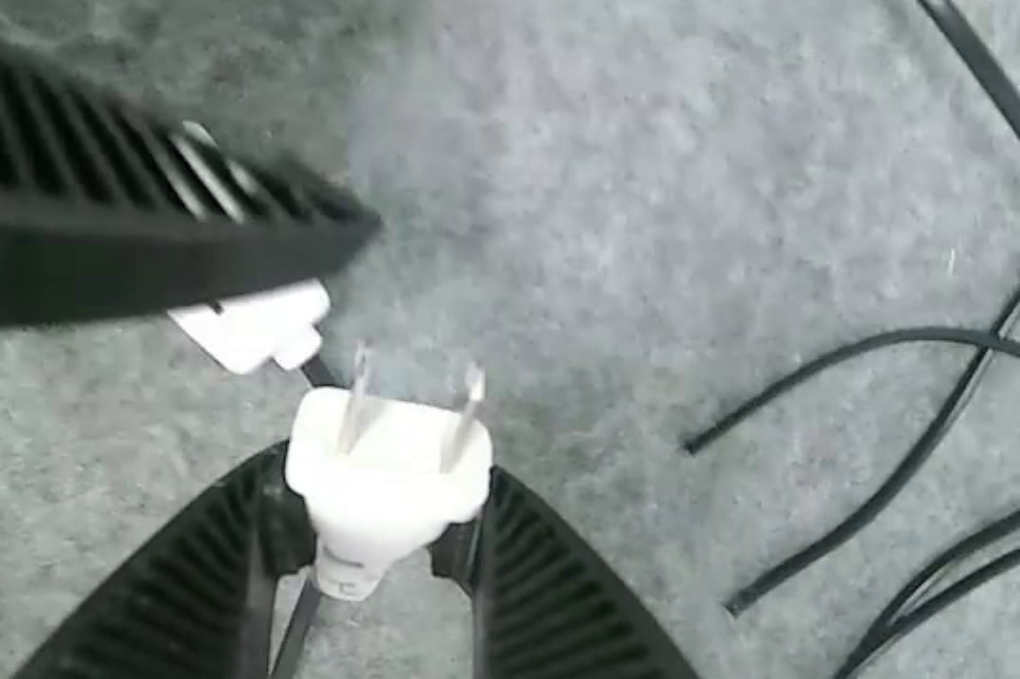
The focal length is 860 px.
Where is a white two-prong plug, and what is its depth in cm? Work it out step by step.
Pixel: (387, 470)
Edges: (285, 463), (486, 496)
Size in the image = √((486 − 285)² + (496 − 463)²) = 204 px
Actual size ≈ 2.7 cm
Depth = focal length × actual size ÷ size in the image = 860 × 2.7 ÷ 204 = 11.4 cm
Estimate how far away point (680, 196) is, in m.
0.220
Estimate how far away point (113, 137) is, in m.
0.074
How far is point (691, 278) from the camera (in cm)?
22.7
